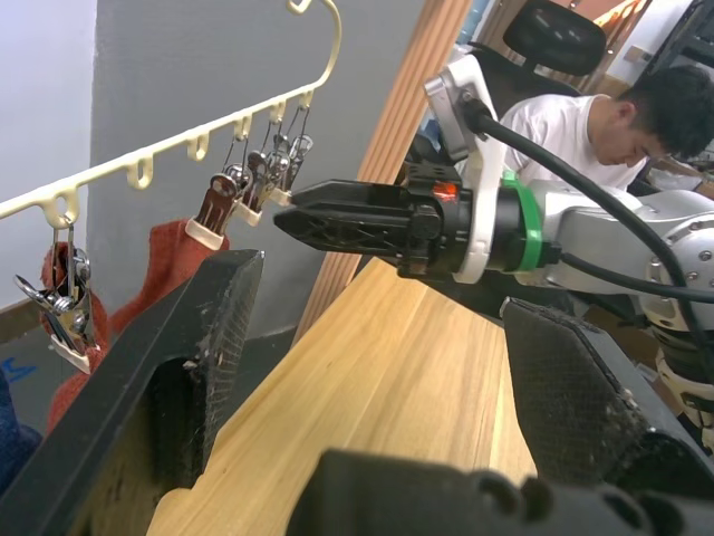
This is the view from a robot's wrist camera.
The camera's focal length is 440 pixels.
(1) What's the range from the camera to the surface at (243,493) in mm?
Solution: 362 mm.
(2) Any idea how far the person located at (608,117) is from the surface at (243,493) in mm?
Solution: 1114 mm.
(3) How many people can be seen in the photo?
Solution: There is one person in view.
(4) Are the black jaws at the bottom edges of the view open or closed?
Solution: Open
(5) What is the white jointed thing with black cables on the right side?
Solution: It is a robot arm.
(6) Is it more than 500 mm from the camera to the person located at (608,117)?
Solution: Yes.
